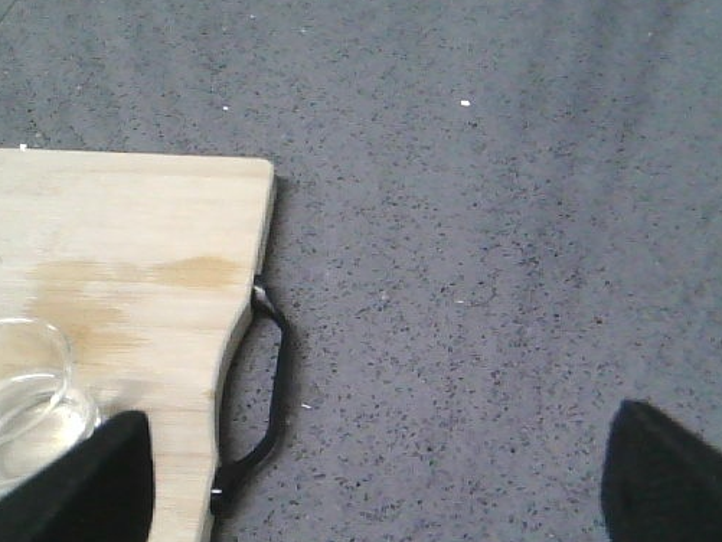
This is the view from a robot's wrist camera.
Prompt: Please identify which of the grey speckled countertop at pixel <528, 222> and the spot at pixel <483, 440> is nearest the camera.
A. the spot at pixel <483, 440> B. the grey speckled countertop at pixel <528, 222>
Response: A

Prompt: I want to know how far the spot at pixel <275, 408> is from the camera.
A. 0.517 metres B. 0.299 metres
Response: B

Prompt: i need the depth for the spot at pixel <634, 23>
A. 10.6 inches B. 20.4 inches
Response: B

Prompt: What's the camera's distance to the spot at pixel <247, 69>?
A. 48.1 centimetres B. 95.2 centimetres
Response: A

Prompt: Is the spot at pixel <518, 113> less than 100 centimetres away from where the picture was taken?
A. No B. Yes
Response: B

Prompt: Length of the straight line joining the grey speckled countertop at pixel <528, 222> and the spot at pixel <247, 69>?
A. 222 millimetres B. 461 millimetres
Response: A

